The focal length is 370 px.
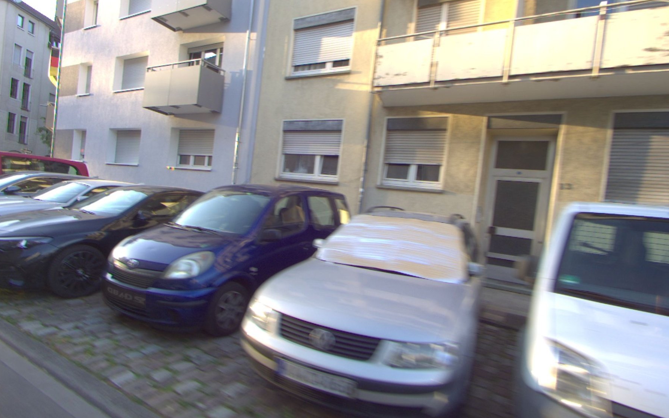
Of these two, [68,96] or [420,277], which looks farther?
[68,96]

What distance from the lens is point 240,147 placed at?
11147 mm

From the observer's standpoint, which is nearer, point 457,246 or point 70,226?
point 457,246

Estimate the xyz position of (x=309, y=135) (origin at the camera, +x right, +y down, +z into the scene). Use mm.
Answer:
(-702, -1966, 10318)

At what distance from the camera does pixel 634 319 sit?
227 centimetres

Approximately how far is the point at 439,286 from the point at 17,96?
51.1 m

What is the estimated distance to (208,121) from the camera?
12.0 metres

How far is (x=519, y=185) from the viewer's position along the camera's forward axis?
813 cm

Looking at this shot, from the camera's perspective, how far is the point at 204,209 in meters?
4.85

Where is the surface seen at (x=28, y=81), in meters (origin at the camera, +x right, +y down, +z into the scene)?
(-33.15, -13.25, 39.71)

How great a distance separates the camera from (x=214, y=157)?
11.7m

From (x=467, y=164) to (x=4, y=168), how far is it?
39.2 ft

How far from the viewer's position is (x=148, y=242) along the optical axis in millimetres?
4037

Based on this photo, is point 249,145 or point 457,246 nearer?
point 457,246

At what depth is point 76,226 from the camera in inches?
183

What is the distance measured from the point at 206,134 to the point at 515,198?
9555 mm

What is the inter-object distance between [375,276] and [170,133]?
12.0 meters

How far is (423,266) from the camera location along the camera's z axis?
320 cm

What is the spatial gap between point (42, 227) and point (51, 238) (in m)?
0.17

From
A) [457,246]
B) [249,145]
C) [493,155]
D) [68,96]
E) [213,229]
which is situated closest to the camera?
[457,246]

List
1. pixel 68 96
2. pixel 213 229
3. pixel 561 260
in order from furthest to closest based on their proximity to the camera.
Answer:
1. pixel 68 96
2. pixel 213 229
3. pixel 561 260

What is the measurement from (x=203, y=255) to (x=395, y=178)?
6610 mm

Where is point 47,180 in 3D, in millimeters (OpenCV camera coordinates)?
(-6950, -654, 8818)
